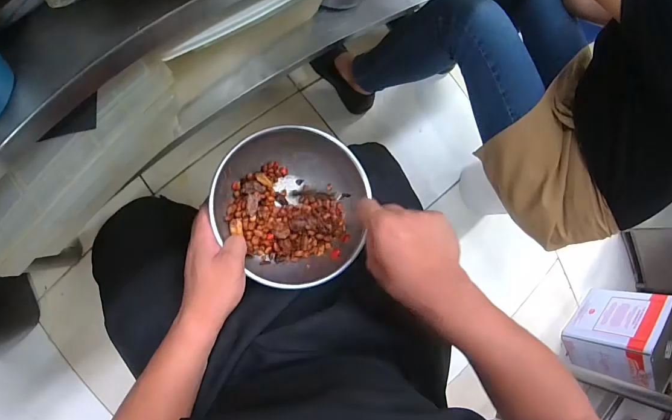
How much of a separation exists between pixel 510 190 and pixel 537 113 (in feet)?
0.443

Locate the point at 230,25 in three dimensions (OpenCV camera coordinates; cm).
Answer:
(-12.0, -22.3, 39.1)

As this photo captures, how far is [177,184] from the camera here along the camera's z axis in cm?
74.0

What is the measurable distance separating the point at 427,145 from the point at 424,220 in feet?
1.960

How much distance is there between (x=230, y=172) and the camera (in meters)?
0.433

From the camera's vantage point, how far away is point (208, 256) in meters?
0.361

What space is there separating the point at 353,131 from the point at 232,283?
58.1 cm

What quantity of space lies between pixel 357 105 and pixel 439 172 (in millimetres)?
263

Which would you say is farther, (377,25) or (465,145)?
(465,145)

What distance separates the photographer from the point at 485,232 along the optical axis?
910mm

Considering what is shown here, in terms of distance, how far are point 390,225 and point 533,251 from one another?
804 millimetres

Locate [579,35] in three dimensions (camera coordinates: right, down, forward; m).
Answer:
(0.462, -0.348, 0.541)

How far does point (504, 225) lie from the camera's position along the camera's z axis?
36.15 inches

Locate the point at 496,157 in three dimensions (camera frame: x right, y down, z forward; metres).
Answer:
(0.260, -0.091, 0.562)

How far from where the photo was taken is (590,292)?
105.4cm

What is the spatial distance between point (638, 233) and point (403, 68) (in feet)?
3.963

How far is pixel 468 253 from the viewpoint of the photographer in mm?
911

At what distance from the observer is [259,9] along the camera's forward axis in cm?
40.4

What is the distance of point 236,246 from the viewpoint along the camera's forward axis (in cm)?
38.0
